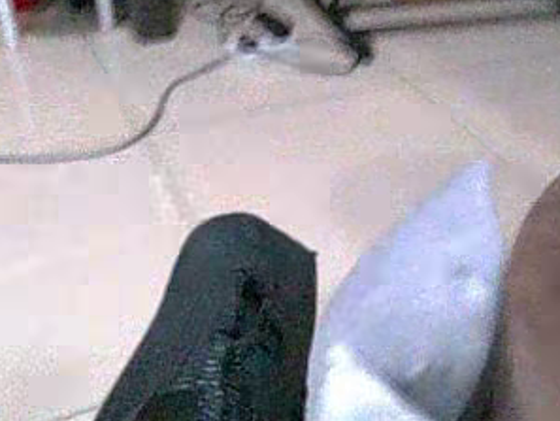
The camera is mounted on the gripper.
(1) what is distance of the spot at x=496, y=235 to the camera
I need it in mm. A rough figure will do. Format: JSON
Solution: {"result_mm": 598}
(2) Find the depth of the spot at x=449, y=410. I need it in mm. A rough figure will do. Format: JSON
Solution: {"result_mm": 506}
(3) dist the spot at x=447, y=335 to the spot at x=378, y=380? I need it in mm. A rough figure will do. Format: JSON
Solution: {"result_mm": 68}
(4) Need depth of the spot at x=538, y=340 from the camera. I need it in mm. A rough figure will do. Format: JSON
Solution: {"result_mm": 499}
(5) How far off is the spot at x=447, y=335 from whoever took this picture? I need it in mm. A rough figure will do. Format: JSON
Solution: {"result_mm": 505}
(6) Where along the depth axis is the spot at x=347, y=346, counting from the camera? I need it in mm. A rough figure will do. Format: JSON
Solution: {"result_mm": 504}
(7) Along the viewing direction, how far away is the spot at x=378, y=380? I need it in mm. A rough figure will do. Format: JSON
Solution: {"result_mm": 466}
